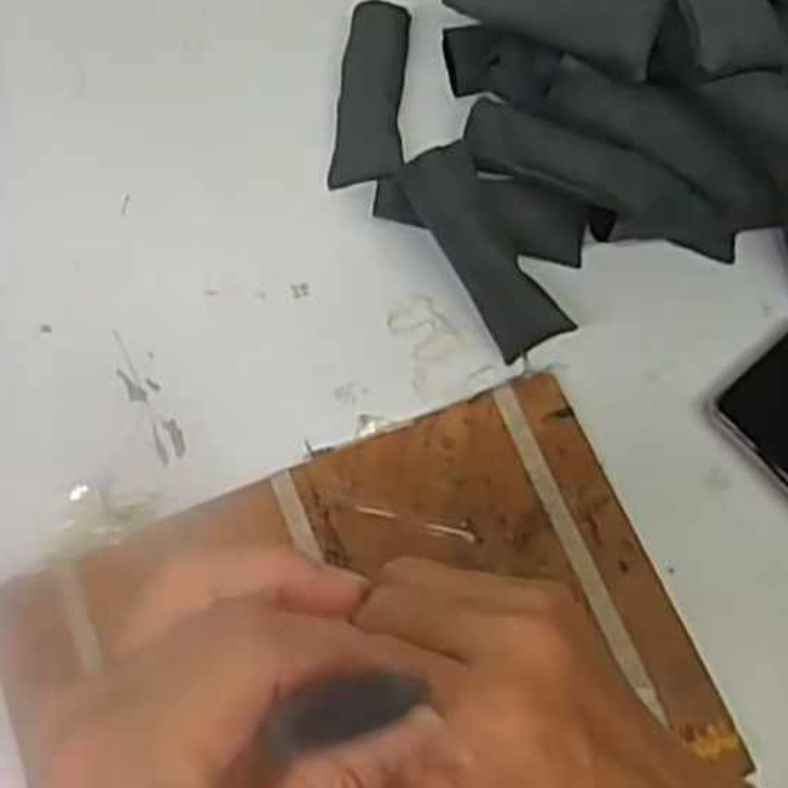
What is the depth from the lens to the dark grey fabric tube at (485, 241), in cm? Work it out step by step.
Edges: (424, 152), (539, 343)
Real size across the view ≈ 10.4 cm
Size in the image = √((539 − 424)² + (343 − 152)²) = 223 px
Focal length ≈ 930 px
Distance from the camera = focal length × real size / size in the image = 930 × 10.4 / 223 = 43.4 cm
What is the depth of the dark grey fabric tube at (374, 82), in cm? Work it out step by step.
Edges: (385, 1), (362, 182)
Real size across the view ≈ 9.5 cm
Size in the image = √((385 − 362)² + (182 − 1)²) = 182 px
Distance from the camera = focal length × real size / size in the image = 930 × 9.5 / 182 = 48.5 cm
